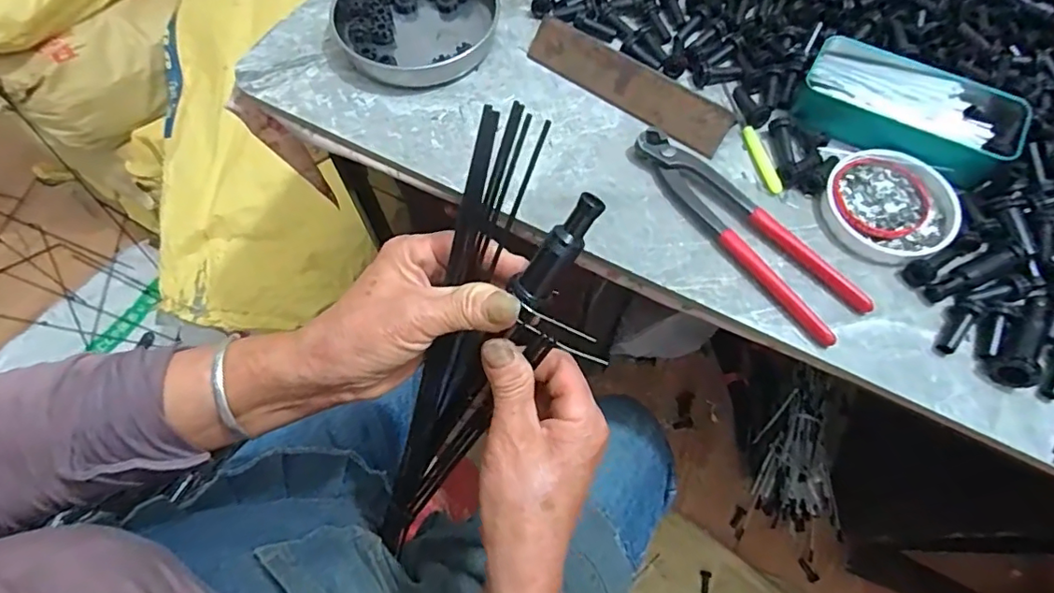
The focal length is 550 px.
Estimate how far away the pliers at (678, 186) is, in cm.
38.9
